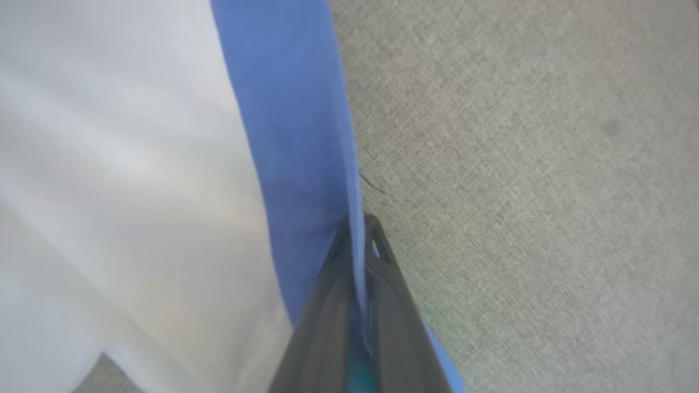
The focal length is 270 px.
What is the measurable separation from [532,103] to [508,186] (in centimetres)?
3.1

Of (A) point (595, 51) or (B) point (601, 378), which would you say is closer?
(A) point (595, 51)

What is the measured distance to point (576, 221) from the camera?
107 mm

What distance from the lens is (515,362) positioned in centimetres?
11.3

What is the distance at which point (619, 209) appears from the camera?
10.9 cm

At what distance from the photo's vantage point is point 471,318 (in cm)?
10.7

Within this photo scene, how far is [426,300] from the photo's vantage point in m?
0.102

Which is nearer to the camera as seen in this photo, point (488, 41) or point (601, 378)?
point (488, 41)

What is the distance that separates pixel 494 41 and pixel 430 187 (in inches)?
2.19

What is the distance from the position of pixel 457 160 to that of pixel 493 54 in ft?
0.127

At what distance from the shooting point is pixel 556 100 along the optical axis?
98 millimetres

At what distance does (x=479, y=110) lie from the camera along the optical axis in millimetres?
95

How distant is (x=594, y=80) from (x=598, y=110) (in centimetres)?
1.2

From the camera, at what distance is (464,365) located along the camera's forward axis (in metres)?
0.111

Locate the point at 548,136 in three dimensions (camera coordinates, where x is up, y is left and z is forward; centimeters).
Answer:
(2.3, -7.5, 10.0)

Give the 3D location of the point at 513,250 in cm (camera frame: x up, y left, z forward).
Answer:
(-2.1, -6.4, 10.5)

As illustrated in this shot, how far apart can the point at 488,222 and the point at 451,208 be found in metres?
0.017

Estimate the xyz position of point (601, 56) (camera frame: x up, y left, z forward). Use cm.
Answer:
(5.3, -9.6, 9.8)

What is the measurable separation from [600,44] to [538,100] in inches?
1.36

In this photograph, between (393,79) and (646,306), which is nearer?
(393,79)

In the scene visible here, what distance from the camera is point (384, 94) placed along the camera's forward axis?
0.296 feet
